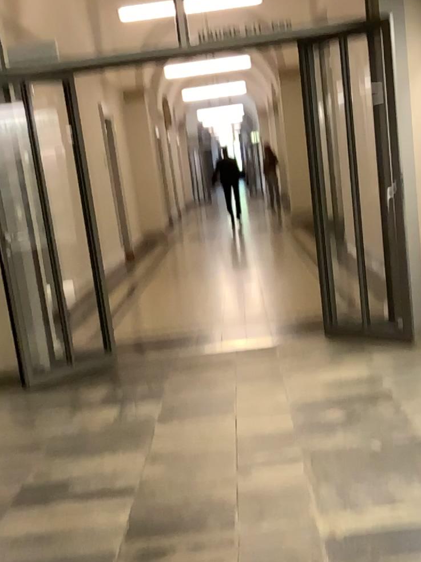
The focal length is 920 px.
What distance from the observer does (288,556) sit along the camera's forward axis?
125 inches

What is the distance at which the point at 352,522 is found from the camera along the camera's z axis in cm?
340

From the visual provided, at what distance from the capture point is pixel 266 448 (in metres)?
4.38

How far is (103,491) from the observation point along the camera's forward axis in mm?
4077
